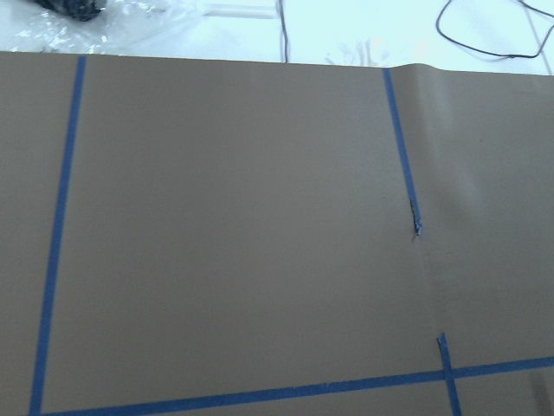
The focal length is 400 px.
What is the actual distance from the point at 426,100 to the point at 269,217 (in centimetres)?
29.3

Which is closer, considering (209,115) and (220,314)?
(220,314)

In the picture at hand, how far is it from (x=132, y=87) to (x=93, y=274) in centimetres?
22.6

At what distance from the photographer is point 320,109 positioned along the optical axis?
522mm

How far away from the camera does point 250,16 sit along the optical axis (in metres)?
0.70

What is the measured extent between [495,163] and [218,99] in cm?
37.9

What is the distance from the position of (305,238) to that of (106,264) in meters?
0.21

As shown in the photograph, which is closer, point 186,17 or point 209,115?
point 209,115

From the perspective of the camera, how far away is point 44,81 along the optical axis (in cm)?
45.9

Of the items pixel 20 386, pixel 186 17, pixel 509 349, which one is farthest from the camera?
pixel 186 17

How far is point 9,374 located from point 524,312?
1.749 ft

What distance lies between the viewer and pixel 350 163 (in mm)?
499

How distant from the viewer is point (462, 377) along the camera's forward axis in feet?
1.39

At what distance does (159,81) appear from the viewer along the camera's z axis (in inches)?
19.30

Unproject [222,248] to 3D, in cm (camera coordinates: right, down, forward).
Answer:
(-5.8, 4.0, 42.5)

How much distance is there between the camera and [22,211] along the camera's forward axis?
0.40 meters

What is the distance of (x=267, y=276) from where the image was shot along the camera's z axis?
0.42m

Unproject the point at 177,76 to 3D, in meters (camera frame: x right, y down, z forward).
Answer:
(-0.124, -0.165, 0.498)

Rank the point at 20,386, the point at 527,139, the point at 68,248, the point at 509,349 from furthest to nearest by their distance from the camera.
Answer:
the point at 527,139 → the point at 509,349 → the point at 68,248 → the point at 20,386

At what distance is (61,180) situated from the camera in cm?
41.9

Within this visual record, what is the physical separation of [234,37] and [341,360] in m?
0.53

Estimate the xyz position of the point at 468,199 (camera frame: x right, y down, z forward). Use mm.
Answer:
(244, -14, 514)
